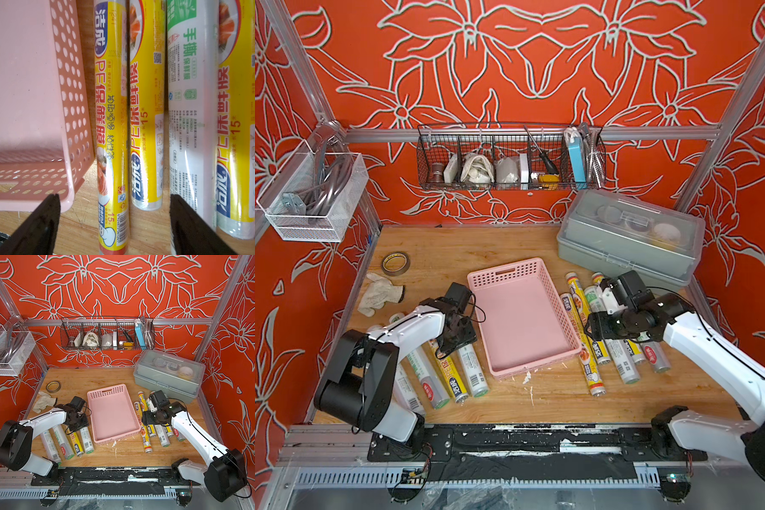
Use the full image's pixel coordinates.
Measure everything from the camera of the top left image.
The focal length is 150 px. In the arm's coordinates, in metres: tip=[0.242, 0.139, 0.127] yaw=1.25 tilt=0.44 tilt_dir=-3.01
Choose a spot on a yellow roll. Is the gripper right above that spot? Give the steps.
Yellow roll: at (111, 104)
Spot straight below the gripper: (132, 160)
Error right in the image ≈ -0.026 m
Error up in the image ≈ 0.061 m
Image right, in the arm's axes = (cos(yaw), sin(yaw)) = (cos(1.25), sin(1.25)) = (0.315, 0.949)
Image up, in the arm's axes = (-sin(yaw), cos(yaw)) = (-0.949, 0.315)
Move = error right × image right + error up × image up = -0.026 × (0.315, 0.949) + 0.061 × (-0.949, 0.315) = (-0.066, -0.005) m
Target = tip + move = (0.242, 0.139) + (-0.066, -0.005) = (0.176, 0.134) m
Length of the move = √((-0.066)² + (-0.005)²) = 0.066 m
Lined up (within 0.02 m)? 0.066 ≥ 0.02, so no
